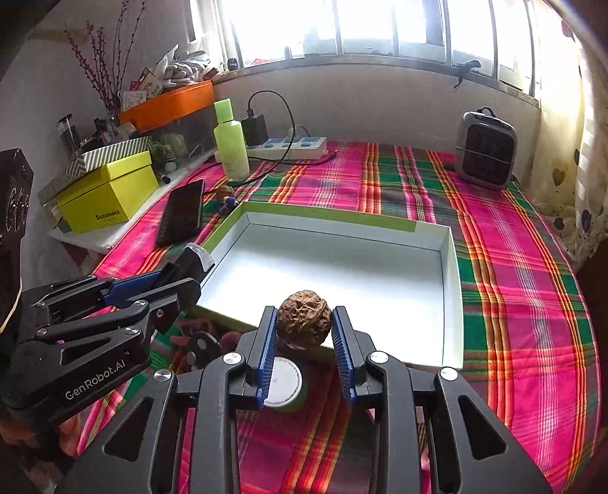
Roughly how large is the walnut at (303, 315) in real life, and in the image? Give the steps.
Actual size ≈ 2.8 cm
Edges: (303, 347), (304, 290)
Size in pixels = √((304 - 303)² + (347 - 290)²) = 57 px
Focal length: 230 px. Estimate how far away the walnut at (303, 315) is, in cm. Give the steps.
Depth = focal length · actual size / size in pixels = 230 · 2.8 / 57 = 11.3 cm
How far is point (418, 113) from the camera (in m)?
0.452
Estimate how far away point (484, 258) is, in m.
0.210
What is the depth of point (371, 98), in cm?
46.9
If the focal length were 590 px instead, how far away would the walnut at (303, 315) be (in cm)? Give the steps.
Depth = focal length · actual size / size in pixels = 590 · 2.8 / 57 = 29.0 cm
